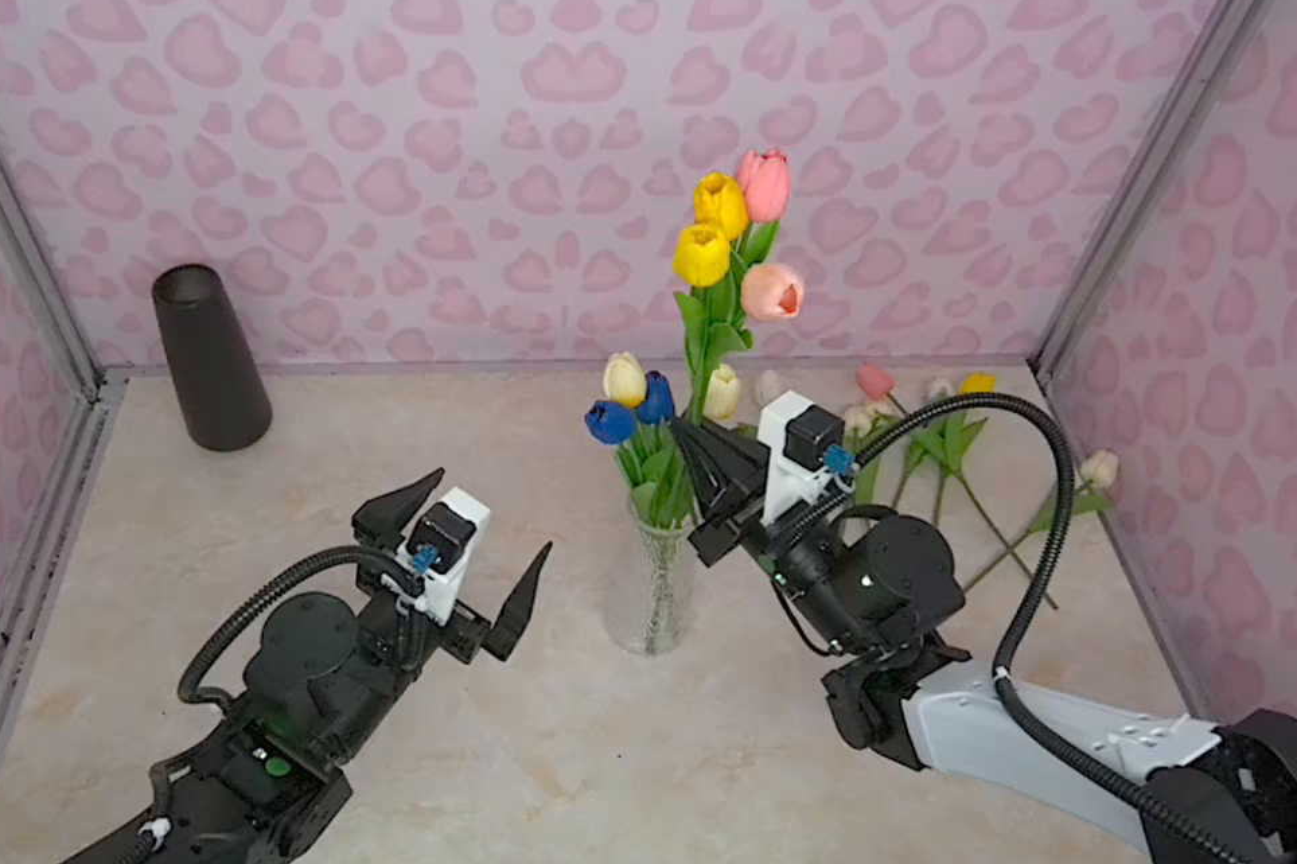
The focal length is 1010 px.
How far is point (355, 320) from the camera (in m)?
1.207
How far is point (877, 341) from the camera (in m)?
1.244
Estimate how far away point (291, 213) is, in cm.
108.9
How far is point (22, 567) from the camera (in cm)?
110.1
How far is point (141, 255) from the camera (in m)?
1.126
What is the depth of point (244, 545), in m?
1.063
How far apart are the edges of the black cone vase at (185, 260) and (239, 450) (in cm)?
22.6
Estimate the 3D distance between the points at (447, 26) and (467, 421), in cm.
43.0
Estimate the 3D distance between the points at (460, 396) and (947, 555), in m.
0.674
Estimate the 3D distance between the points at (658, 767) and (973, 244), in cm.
68.6
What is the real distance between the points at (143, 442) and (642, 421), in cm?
62.7
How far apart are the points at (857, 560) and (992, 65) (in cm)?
60.8
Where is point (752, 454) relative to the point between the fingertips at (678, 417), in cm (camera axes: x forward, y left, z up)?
-4.0, -4.7, -2.8
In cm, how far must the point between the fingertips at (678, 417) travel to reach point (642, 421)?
6.9
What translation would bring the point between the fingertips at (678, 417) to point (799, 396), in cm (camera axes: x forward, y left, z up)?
-9.7, -6.5, 1.1
